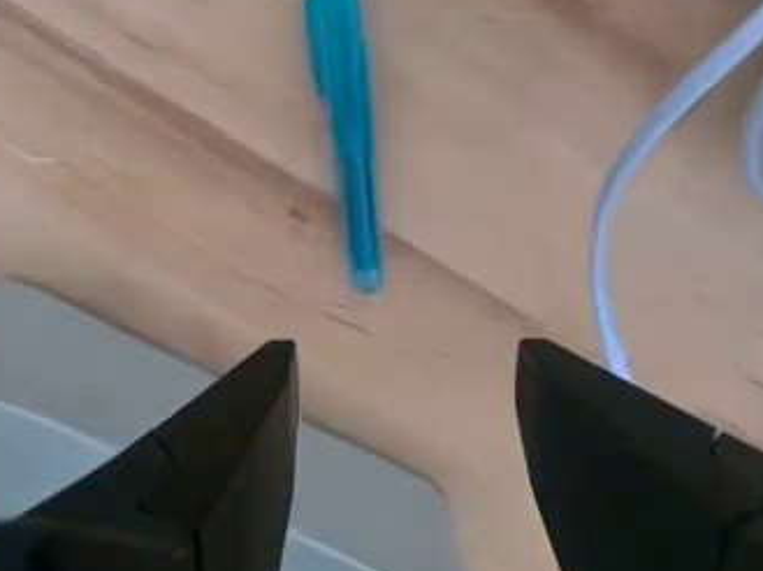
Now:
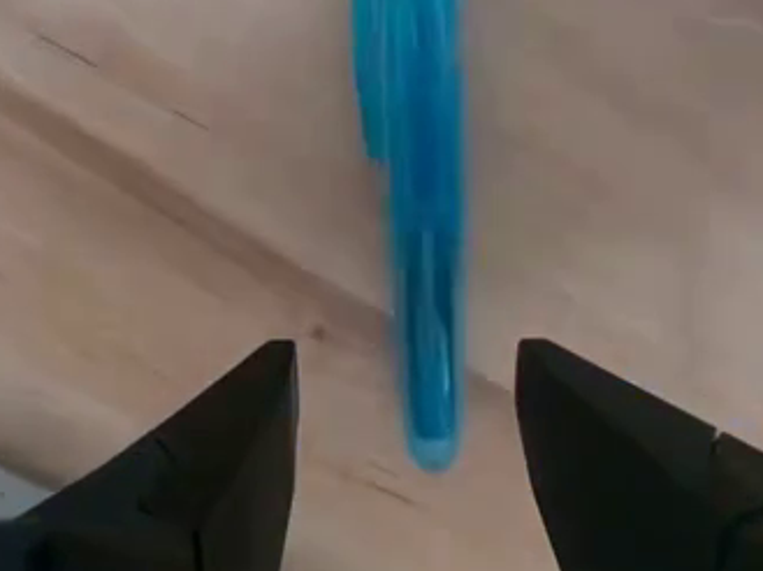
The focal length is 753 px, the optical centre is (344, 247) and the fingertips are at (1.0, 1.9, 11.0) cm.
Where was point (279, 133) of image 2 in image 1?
[266, 89]
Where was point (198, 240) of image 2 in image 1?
[219, 157]
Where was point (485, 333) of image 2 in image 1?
[393, 207]
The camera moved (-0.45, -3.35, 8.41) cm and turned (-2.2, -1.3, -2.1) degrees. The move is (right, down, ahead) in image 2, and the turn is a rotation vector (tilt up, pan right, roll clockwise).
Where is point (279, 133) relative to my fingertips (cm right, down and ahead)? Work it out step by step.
Match in image 1: (266, 89)
Lens distortion: small
Corrected for the turn = (266, 89) rotated by (2.2, 1.3, 2.1) degrees = (289, 56)
Disparity in y = 56 - 133 = -77 px
Pixels from centre = 56 - 247 = -191 px
Depth = (focal length × move down - pixels from centre × move ahead) / disparity = (753 × (-3.35) - (-191) × 8.41) / (-77) = (-2522.55 - (-1606.31)) / (-77) = -916.24 / (-77) = 11.9 cm
Right of the camera = (x - centre x) × depth / focal length = (279 - 344) × 11.9 / 753 = -1.0 cm
Down from the camera = (y - centre y) × depth / focal length = (133 - 247) × 11.9 / 753 = -1.8 cm
Offset = (right, down, depth) - fingertips = (-1.0, -1.8, 11.9) - (1.0, 1.9, 11.0) = (-2.0, -3.7, 0.9) cm
Between the fingers? no
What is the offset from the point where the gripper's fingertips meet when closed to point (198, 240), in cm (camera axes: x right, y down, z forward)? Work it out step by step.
Match in image 1: (219, 157)
Lens distortion: small
Corrected for the turn = (219, 157) rotated by (2.2, 1.3, 2.1) degrees = (240, 124)
Disparity in y = 124 - 240 = -116 px
Pixels from centre = 124 - 247 = -123 px
Depth = (focal length × move down - pixels from centre × move ahead) / disparity = (753 × (-3.35) - (-123) × 8.41) / (-116) = (-2522.55 - (-1034.43)) / (-116) = -1488.12 / (-116) = 12.8 cm
Right of the camera = (x - centre x) × depth / focal length = (198 - 344) × 12.8 / 753 = -2.5 cm
Down from the camera = (y - centre y) × depth / focal length = (240 - 247) × 12.8 / 753 = -0.1 cm
Offset = (right, down, depth) - fingertips = (-2.5, -0.1, 12.8) - (1.0, 1.9, 11.0) = (-3.5, -2.0, 1.8) cm
Between the fingers? no
